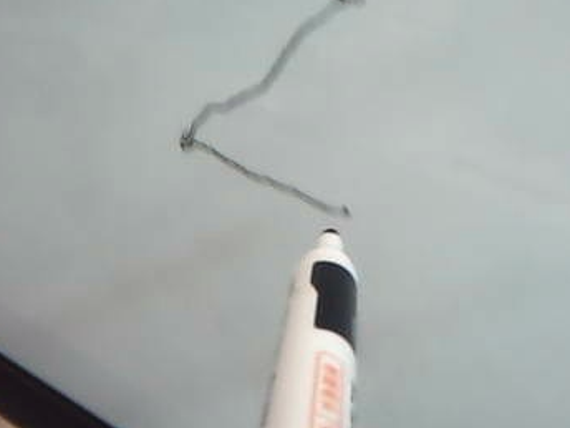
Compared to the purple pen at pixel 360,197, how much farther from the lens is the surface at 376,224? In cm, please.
Not in this picture

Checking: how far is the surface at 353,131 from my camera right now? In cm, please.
35.2

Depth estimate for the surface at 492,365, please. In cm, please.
34.2

